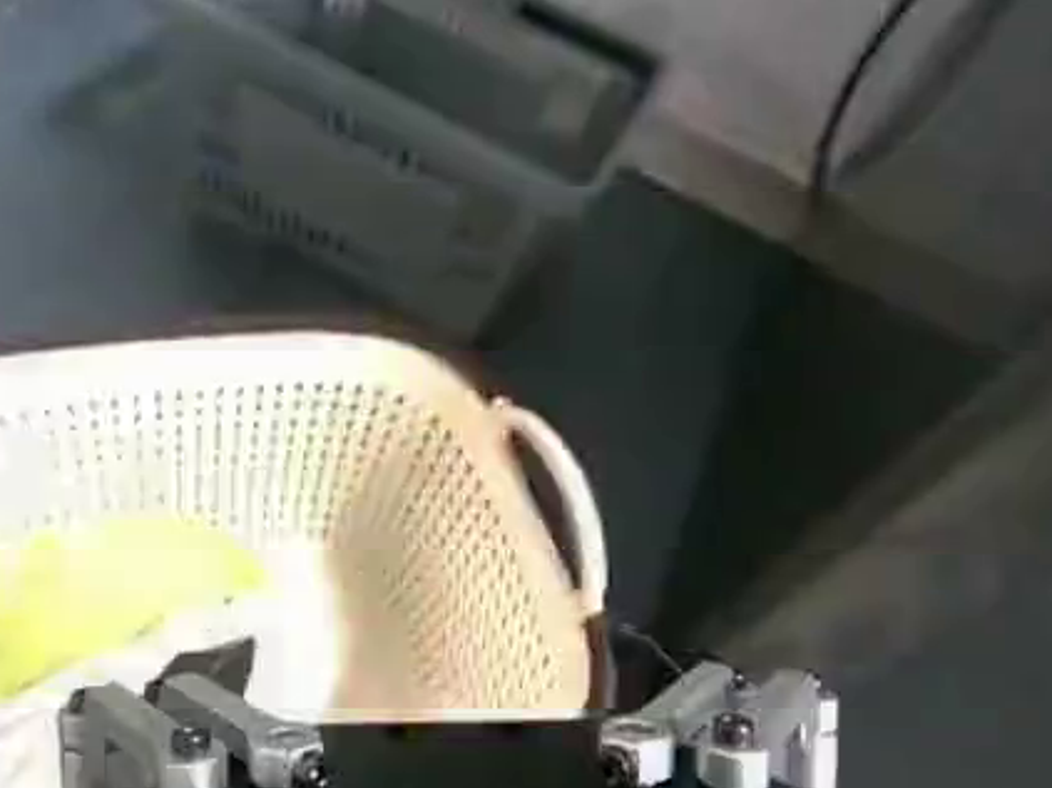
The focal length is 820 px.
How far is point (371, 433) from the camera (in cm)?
53.1
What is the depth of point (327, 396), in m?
0.51
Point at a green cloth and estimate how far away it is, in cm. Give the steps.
Location: (13, 610)
Edge pixels: (25, 539), (74, 659)
Apparent size = √((74 - 25)² + (659 - 539)²) = 130 px
True size ≈ 7.5 cm
Distance = focal length · true size / apparent size = 820 · 7.5 / 130 = 47.3 cm
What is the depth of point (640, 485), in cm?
72.0
